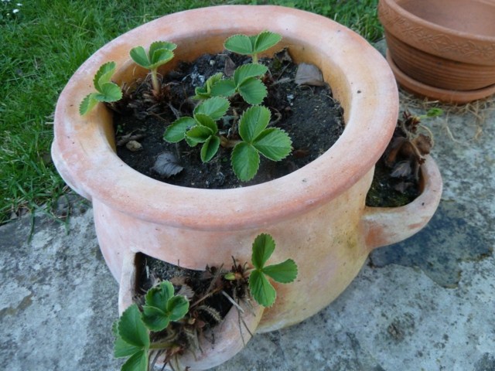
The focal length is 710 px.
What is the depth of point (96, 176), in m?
0.69
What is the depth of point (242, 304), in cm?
70.8
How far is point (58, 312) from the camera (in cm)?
89.9
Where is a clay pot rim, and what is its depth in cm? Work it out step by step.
Location: (244, 200)
Endpoints: (56, 165), (397, 96)
Size in the image = sqrt((397 - 56)^2 + (165 - 96)^2) = 348 px
Actual size ≈ 34.2 cm
Depth = focal length * actual size / size in the image = 710 * 34.2 / 348 = 69.8 cm
